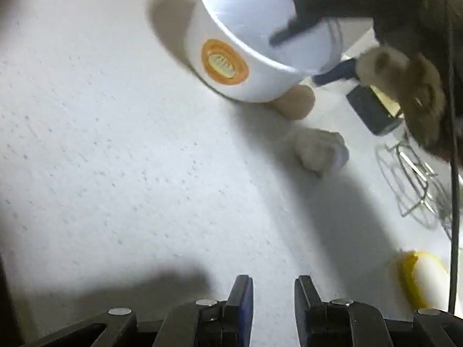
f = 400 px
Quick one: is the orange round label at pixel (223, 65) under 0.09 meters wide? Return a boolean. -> True
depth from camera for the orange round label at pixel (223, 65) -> Its depth is about 30.4 centimeters.
